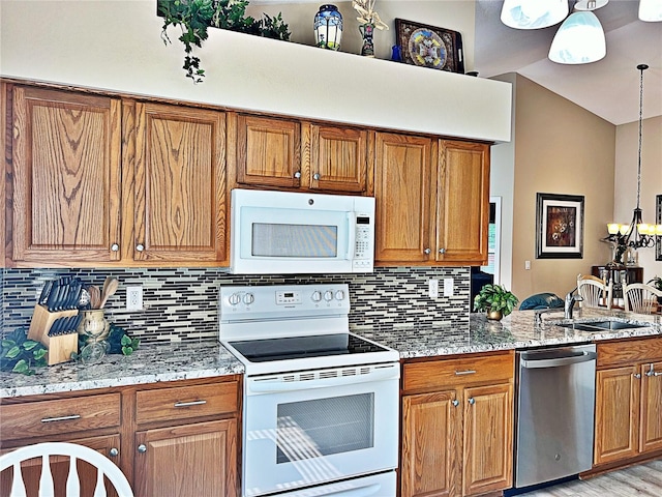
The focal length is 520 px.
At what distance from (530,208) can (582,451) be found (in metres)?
4.36

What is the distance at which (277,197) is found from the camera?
244 cm

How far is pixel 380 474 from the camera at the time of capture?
241 cm

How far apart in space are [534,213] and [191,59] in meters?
5.71

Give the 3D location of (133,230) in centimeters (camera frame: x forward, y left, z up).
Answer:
(224, 85, 8)

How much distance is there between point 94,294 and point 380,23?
197 cm

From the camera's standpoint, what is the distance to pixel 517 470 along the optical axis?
282 centimetres

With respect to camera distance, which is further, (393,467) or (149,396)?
(393,467)

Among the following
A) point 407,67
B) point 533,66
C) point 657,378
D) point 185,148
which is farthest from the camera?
point 533,66

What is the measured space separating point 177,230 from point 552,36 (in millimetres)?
4683

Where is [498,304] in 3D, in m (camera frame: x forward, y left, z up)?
(3.23, -1.04, -0.35)

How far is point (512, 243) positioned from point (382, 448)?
492 centimetres

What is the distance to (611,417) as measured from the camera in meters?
3.12

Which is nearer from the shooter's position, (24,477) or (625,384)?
(24,477)

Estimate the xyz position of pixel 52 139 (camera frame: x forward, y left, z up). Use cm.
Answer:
(208, 111, 44)

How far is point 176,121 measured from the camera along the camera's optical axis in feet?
7.55

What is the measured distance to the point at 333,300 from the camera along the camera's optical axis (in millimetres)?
2855

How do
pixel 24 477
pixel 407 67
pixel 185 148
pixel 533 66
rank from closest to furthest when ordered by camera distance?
pixel 24 477
pixel 185 148
pixel 407 67
pixel 533 66

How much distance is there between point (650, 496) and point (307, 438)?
2.11m

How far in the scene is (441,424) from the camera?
2.60m

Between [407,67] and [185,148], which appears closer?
[185,148]

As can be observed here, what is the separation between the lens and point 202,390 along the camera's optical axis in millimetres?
2104

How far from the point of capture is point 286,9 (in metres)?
2.71
